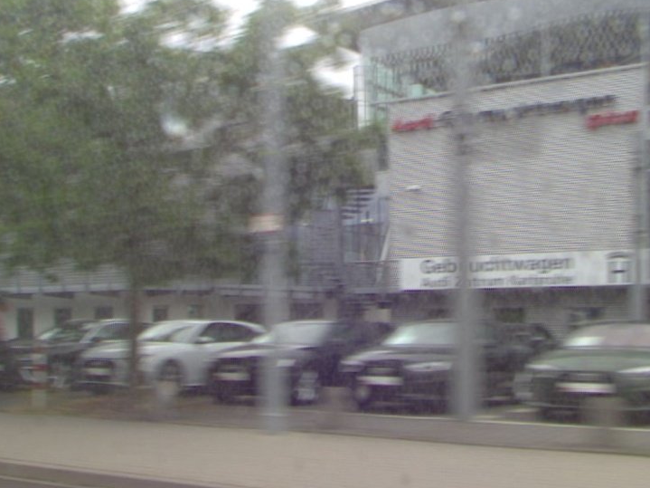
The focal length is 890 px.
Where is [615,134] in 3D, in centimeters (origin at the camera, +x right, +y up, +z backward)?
(893, 320, -2749)

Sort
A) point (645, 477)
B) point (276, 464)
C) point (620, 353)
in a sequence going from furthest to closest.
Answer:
point (620, 353) → point (276, 464) → point (645, 477)

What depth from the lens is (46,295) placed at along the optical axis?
125 ft

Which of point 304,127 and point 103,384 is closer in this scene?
point 304,127

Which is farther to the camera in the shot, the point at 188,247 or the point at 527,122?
the point at 527,122

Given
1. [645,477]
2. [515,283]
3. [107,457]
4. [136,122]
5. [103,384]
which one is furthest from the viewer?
[515,283]

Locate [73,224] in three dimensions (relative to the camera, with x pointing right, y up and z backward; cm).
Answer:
(-353, 27, -1255)

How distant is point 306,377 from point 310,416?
2.22m

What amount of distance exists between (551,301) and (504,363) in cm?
1469

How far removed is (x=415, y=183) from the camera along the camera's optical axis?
102ft

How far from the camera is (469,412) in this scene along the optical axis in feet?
38.2

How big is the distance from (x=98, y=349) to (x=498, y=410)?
7204 millimetres

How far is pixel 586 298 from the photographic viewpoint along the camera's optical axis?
27.7 metres

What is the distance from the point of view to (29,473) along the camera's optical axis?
8.74 m

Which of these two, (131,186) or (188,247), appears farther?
(188,247)

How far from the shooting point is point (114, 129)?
40.0 ft

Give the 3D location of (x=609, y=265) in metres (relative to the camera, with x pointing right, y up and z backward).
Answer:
(8.43, -0.62, -26.24)

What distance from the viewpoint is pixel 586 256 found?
87.3ft

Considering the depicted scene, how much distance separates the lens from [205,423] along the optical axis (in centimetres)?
1107

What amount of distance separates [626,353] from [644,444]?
2.54 meters

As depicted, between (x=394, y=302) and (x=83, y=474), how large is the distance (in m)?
23.2

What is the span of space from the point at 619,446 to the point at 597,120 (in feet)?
67.8

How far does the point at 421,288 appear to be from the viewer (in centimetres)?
2936
